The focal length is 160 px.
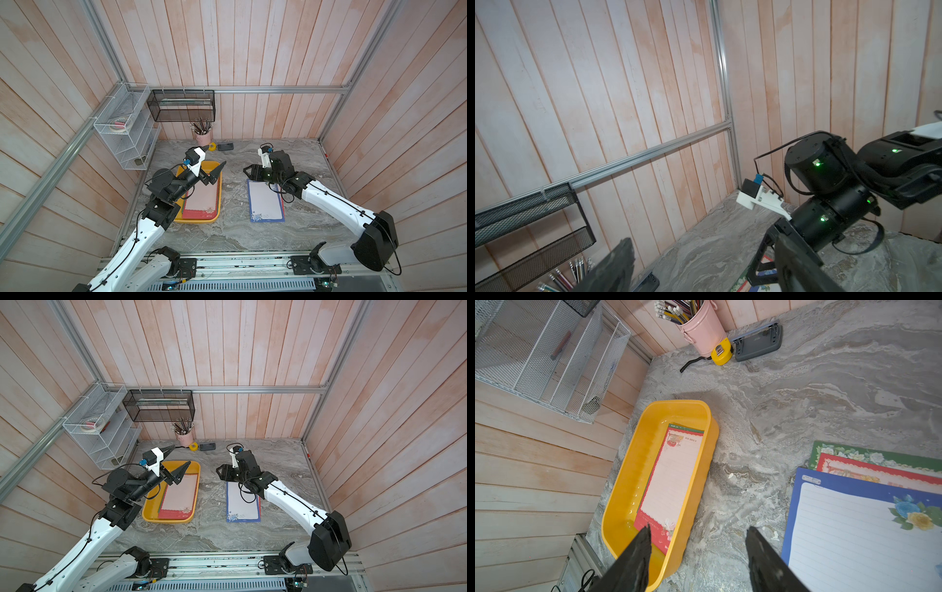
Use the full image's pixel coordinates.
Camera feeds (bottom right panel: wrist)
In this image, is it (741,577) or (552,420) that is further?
(552,420)

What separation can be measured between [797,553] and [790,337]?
0.39 meters

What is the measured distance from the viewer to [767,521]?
269 mm

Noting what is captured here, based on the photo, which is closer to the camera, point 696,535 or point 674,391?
point 696,535

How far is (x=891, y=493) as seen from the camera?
0.20 meters

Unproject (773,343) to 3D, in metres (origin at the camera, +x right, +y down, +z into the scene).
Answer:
(0.162, -0.205, 0.357)

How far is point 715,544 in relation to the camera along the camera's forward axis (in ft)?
1.00

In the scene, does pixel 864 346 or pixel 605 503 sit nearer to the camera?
pixel 864 346

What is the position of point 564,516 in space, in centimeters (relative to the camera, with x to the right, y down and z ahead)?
(-46.8, 23.8, 56.9)

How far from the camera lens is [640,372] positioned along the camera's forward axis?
0.70 m

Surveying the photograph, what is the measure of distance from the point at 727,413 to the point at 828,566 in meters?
0.30

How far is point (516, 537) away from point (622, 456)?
1.182ft

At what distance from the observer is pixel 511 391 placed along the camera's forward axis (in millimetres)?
424

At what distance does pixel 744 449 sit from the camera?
1.089 ft

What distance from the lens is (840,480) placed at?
23.1 centimetres

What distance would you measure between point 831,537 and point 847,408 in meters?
0.18

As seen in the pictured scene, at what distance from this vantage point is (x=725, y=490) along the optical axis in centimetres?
32.7
